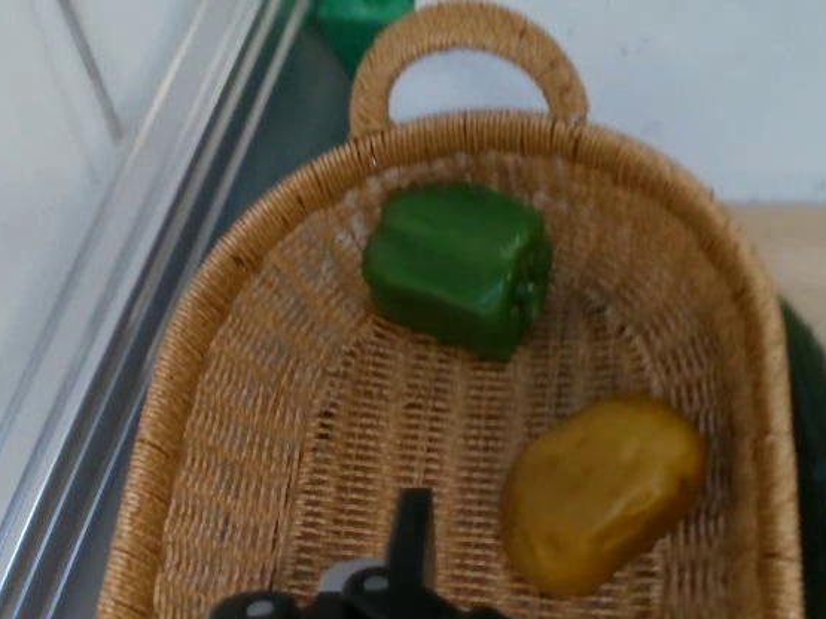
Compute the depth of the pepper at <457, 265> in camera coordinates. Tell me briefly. 15.3 in, roughly.
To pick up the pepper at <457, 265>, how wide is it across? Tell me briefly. Close to 3.4 in.
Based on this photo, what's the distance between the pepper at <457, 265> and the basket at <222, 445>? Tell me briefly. Roughly 5.5 in.
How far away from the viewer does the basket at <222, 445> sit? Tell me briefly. Maybe 16.5 in.
